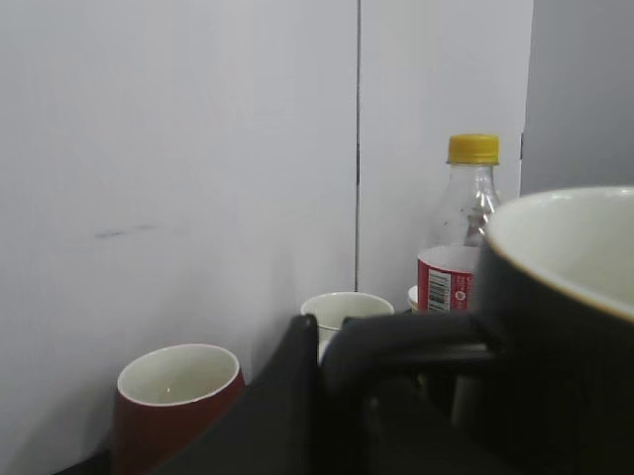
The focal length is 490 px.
distance from the red-labelled bottle at column 460, row 246 to the pale mug at column 342, row 310, in centimeters?

Straight line: 17.5 cm.

The point at column 119, row 123 and the point at column 271, row 96: distance, in centimeters?

About 14.0 cm apart.

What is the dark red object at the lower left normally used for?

Holding drinks

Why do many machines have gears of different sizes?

Gears of different sizes change the speed and turning force passed between moving parts.

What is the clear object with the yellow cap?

A plastic bottle

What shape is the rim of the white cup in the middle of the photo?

Round

